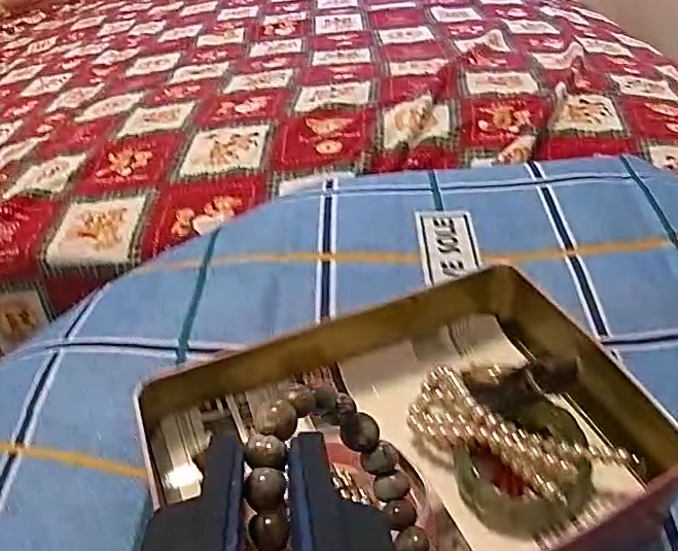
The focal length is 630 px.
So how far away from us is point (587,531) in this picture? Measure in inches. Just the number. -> 7.6
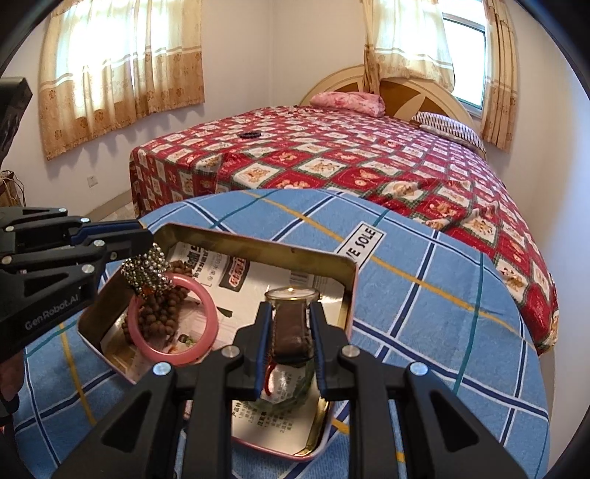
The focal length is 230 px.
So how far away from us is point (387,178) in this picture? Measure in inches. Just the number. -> 16.0
